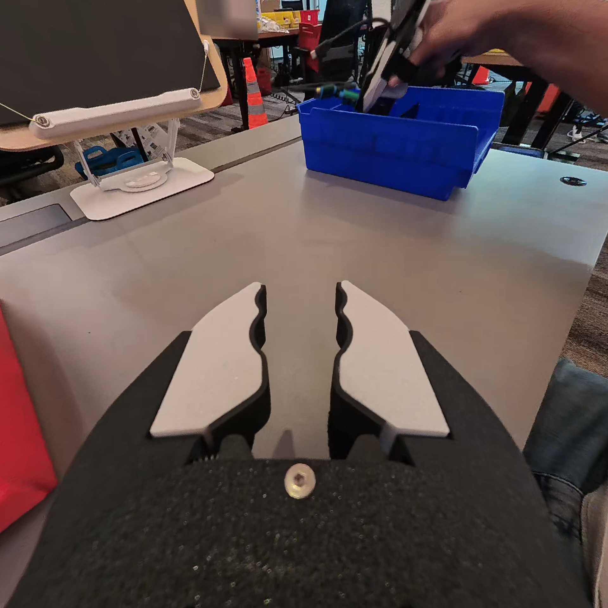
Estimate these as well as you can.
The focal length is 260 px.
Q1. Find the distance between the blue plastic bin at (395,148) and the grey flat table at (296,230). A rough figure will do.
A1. About 0.20 meters apart.

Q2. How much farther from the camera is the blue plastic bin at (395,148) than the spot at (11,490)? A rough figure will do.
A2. The blue plastic bin at (395,148) is farther by 0.25 meters.

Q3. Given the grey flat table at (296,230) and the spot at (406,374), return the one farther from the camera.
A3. The grey flat table at (296,230), by depth.

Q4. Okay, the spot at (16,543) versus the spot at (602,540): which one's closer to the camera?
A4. It looks like the spot at (16,543) is nearer.

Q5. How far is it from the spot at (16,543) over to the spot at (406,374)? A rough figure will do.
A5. Around 0.25 meters.

